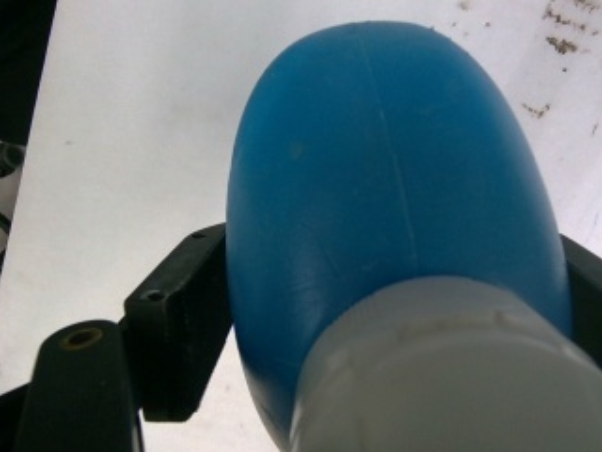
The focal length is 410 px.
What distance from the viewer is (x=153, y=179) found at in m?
0.220

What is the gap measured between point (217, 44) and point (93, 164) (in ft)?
0.294

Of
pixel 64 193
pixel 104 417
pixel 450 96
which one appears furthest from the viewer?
pixel 64 193

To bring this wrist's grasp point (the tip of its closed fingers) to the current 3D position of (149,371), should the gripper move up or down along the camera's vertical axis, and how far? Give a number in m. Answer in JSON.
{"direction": "down", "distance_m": 0.019}

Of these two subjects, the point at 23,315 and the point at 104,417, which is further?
the point at 23,315

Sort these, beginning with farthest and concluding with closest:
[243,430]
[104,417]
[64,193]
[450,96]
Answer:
1. [243,430]
2. [64,193]
3. [450,96]
4. [104,417]

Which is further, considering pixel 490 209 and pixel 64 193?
pixel 64 193

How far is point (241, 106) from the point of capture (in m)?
0.209

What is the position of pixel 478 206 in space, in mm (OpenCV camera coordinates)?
(32, -4, 71)

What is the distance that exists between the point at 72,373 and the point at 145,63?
18.1 centimetres

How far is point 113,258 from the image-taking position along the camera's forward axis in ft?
0.761

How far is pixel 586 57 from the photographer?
0.195m

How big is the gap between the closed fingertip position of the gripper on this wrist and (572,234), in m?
0.171

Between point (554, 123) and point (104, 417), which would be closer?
point (104, 417)

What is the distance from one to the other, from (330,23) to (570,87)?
12.7cm

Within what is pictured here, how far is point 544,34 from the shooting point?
0.193m

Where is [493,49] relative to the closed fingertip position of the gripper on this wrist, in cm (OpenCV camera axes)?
(7.9, -9.6, 8.5)

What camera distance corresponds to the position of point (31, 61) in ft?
0.959

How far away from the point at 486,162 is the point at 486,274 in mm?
21

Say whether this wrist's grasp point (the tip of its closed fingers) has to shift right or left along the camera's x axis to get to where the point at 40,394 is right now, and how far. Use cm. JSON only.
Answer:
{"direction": "left", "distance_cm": 5.4}

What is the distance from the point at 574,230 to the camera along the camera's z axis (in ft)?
0.707

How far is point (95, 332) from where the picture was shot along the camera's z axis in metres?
0.073

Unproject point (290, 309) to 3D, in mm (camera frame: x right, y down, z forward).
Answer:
(-2, 14, 70)

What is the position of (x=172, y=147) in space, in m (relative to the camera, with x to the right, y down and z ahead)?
(-0.066, -0.040, 0.216)

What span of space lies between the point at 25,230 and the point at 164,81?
112 millimetres

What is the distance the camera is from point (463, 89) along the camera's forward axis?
78 millimetres

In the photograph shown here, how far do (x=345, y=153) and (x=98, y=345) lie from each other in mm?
53
